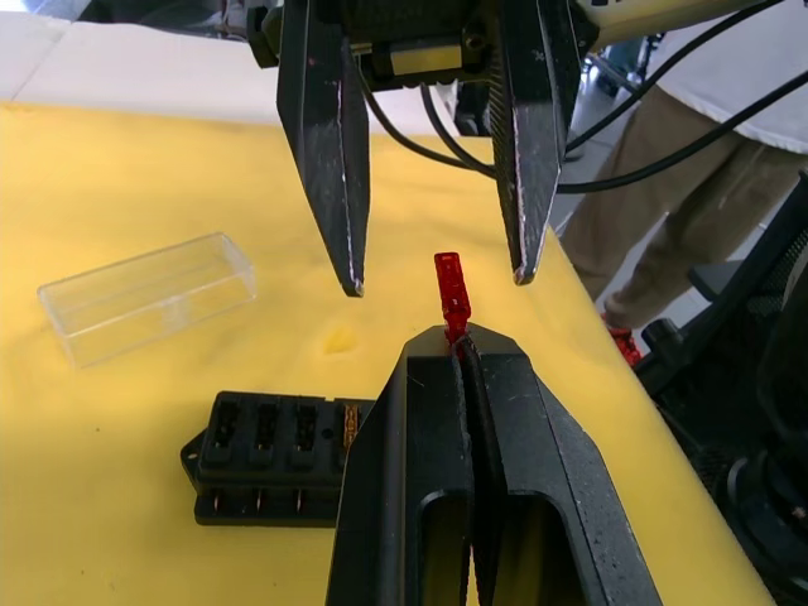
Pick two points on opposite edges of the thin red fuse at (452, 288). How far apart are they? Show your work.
Physical size ≈ 1.4 cm
Edge pixels: (447, 252), (460, 336)
Size in the image = √((460 − 447)² + (336 − 252)²) = 85 px
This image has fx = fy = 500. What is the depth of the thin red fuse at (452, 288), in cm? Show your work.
Distance = focal length × physical size / size in the image = 500 × 1.4 / 85 = 8.2 cm
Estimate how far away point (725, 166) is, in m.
0.91
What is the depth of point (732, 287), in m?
0.46
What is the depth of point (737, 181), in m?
0.91
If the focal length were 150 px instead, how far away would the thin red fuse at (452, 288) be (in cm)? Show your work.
Distance = focal length × physical size / size in the image = 150 × 1.4 / 85 = 2.5 cm
